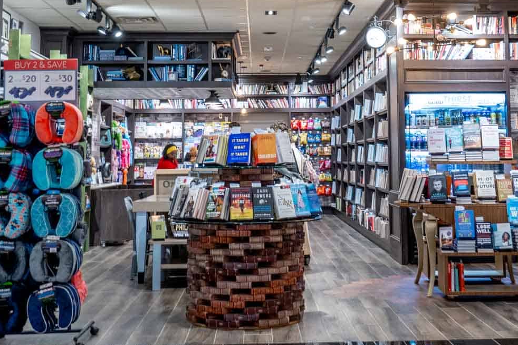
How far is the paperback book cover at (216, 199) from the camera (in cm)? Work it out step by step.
Opposite edges: (218, 182), (215, 220)
True span ≈ 29.5 cm
Apparent span = sqrt((218 - 215)^2 + (220 - 182)^2) = 38 px
Focal length ≈ 750 px
Depth = focal length * true span / apparent span = 750 * 29.5 / 38 = 582.2 cm
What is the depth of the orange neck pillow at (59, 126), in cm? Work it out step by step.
Opposite edges: (34, 123), (83, 123)
True span ≈ 34.6 cm
Apparent span = 83 - 34 = 49 px
Depth = focal length * true span / apparent span = 750 * 34.6 / 49 = 529.6 cm
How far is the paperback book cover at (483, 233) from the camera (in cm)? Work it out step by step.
Opposite edges: (482, 217), (483, 249)
True span ≈ 30.3 cm
Apparent span = sqrt((483 - 482)^2 + (249 - 217)^2) = 32 px
Depth = focal length * true span / apparent span = 750 * 30.3 / 32 = 710.2 cm
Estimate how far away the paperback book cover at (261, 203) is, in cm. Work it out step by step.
Opposite edges: (262, 186), (264, 220)
True span ≈ 26.8 cm
Apparent span = sqrt((264 - 262)^2 + (220 - 186)^2) = 34 px
Depth = focal length * true span / apparent span = 750 * 26.8 / 34 = 591.2 cm
